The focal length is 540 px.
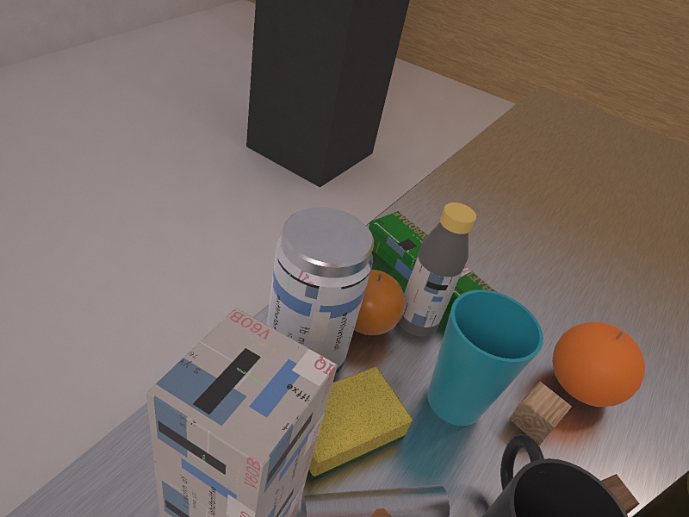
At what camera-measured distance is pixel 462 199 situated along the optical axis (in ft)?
2.566

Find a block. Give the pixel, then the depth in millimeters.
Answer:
(539, 412), 479 millimeters

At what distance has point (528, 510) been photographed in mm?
425

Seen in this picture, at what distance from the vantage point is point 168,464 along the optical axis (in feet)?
0.911

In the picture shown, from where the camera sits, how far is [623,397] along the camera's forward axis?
500mm

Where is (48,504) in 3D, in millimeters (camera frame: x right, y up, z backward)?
(-211, -175, -384)

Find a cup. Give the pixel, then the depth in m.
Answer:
(474,369), 0.431 m

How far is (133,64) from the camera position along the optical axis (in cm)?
259.5

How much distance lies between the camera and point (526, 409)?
487 mm

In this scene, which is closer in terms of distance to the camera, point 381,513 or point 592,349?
point 381,513

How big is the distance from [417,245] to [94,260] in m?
1.283

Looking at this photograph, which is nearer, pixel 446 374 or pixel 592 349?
pixel 446 374

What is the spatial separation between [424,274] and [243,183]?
160.2cm

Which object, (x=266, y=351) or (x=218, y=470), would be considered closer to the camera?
(x=218, y=470)

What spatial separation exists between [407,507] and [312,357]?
197mm

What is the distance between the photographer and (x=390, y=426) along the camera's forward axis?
0.444 meters

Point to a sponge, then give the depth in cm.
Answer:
(357, 421), 44.2 cm

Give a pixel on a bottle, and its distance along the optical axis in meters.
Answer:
[437, 270], 0.507 meters

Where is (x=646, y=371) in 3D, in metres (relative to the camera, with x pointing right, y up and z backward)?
(0.330, -0.124, -0.588)

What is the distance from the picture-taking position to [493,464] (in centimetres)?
47.1

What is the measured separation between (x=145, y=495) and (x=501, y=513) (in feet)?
0.842
